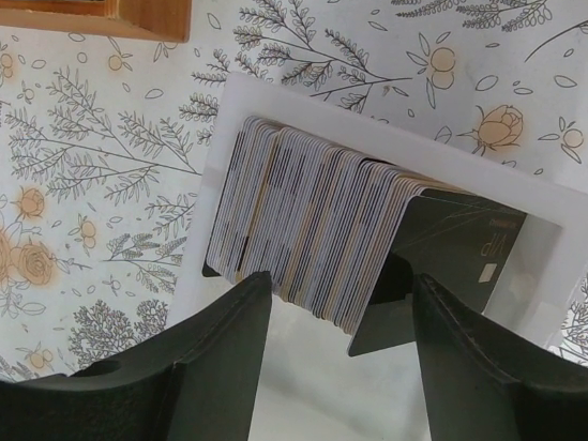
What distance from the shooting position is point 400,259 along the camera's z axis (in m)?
0.129

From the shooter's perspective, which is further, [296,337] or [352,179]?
[296,337]

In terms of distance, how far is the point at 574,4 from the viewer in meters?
0.170

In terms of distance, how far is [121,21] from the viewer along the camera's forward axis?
0.661ft

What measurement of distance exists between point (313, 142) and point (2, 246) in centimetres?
26.9

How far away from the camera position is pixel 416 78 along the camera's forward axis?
0.199 meters

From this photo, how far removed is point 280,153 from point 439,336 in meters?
0.070

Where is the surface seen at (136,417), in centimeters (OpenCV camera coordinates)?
(-1.9, 2.4, 5.8)

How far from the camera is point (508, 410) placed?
0.199 ft

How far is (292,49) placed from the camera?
21.9cm

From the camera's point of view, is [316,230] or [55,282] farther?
[55,282]

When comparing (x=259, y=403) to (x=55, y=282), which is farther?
(x=55, y=282)

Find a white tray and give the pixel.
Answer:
(568, 230)

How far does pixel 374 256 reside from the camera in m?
0.127

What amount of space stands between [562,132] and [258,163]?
0.128 meters

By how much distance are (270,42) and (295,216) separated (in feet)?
0.390

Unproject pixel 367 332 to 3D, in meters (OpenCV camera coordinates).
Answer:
(0.022, 0.034, 0.137)

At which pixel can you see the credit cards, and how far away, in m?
(305, 214), 0.138 m

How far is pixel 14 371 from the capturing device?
0.336m
